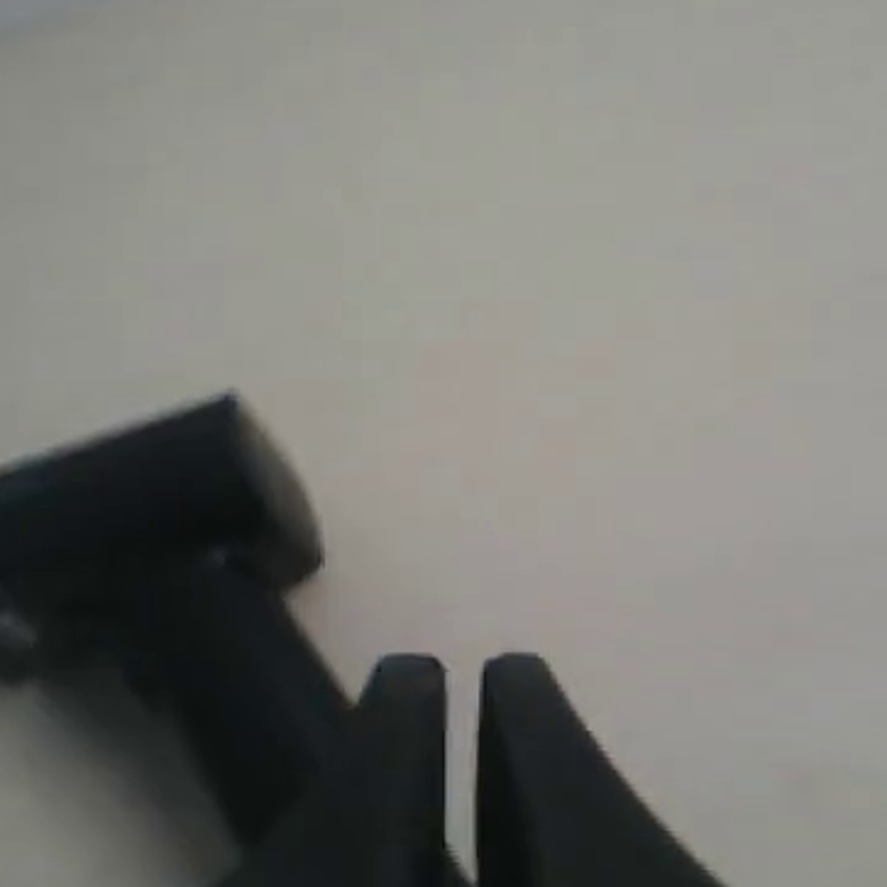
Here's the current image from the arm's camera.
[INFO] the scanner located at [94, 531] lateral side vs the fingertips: Left
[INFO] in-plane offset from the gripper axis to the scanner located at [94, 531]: Left by 8.8 centimetres / down by 5.7 centimetres
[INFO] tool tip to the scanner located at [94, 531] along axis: 16.5 centimetres
